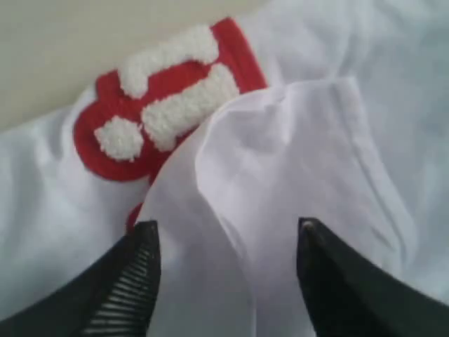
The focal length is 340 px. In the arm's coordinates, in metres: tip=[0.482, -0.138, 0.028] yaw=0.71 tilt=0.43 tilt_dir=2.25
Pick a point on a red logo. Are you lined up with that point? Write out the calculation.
Red logo: at (105, 165)
Where the gripper would land: (225, 229)
Gap right in the image ≈ -0.057 m
Gap up in the image ≈ 0.028 m
Image right, in the arm's axes = (cos(yaw), sin(yaw)) = (cos(0.71), sin(0.71)) = (0.758, 0.652)
Image up, in the arm's axes = (-sin(yaw), cos(yaw)) = (-0.652, 0.758)
Move = gap right × image right + gap up × image up = -0.057 × (0.758, 0.652) + 0.028 × (-0.652, 0.758) = (-0.061, -0.016) m
Goal = tip + move = (0.482, -0.138) + (-0.061, -0.016) = (0.421, -0.154) m
Distance to move = √((-0.061)² + (-0.016)²) = 0.063 m
Lined up (within 0.02 m)? 0.063 ≥ 0.02, so no
